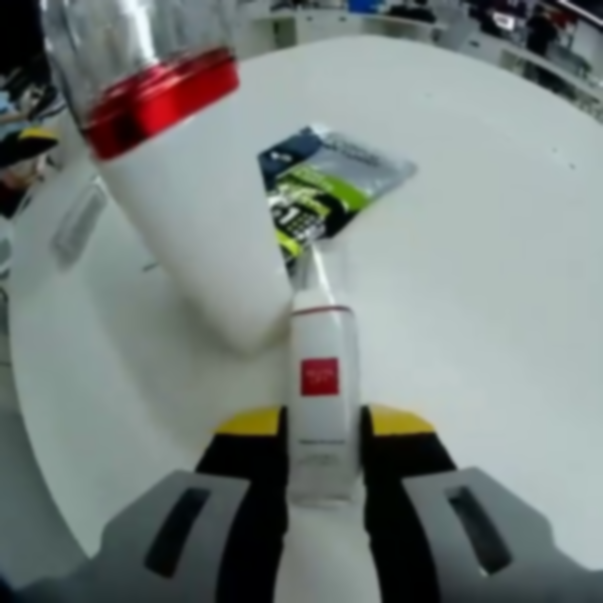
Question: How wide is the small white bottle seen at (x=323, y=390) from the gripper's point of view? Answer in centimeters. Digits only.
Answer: 2.7

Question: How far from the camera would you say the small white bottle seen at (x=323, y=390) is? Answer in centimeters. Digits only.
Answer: 10.4

